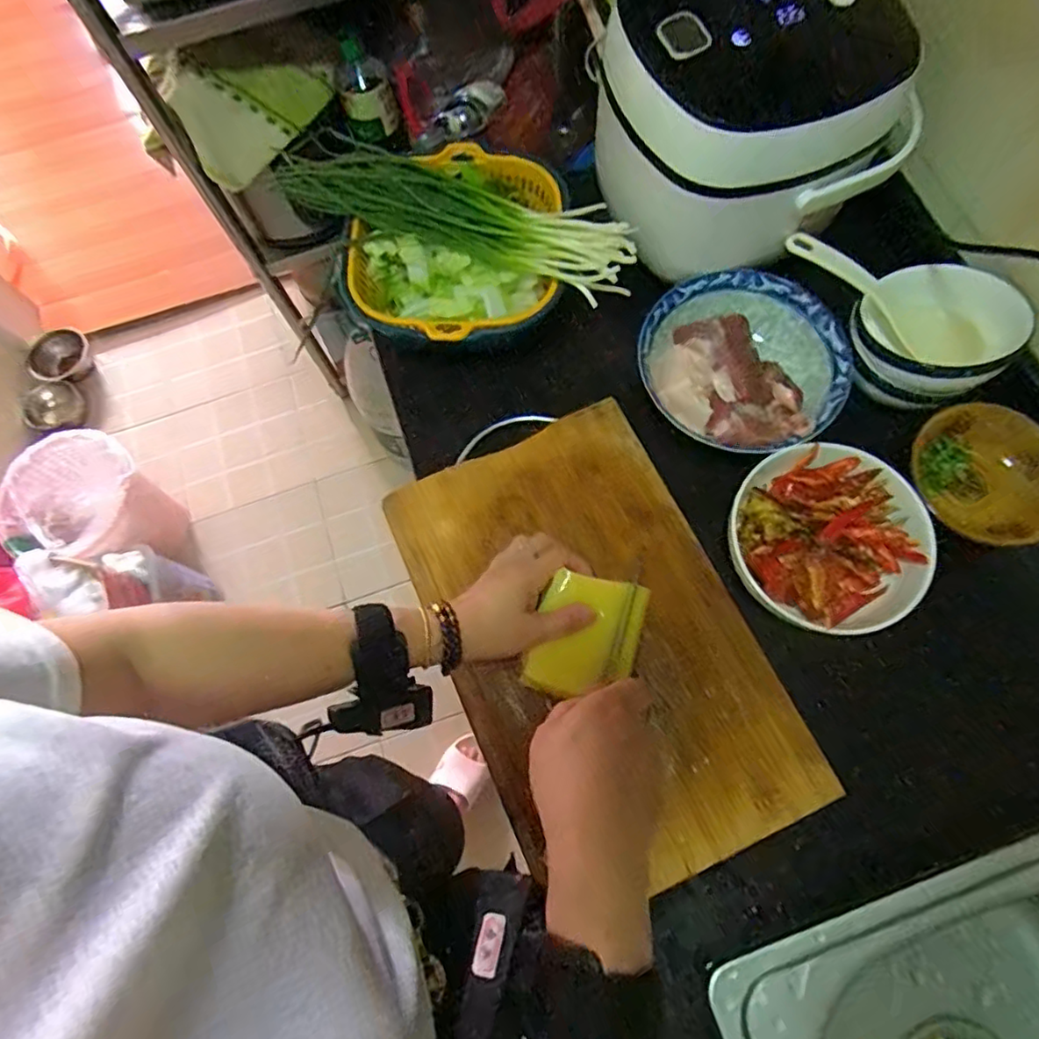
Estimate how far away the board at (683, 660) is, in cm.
49.8
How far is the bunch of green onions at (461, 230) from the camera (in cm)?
54.7
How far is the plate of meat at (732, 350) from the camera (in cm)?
54.7
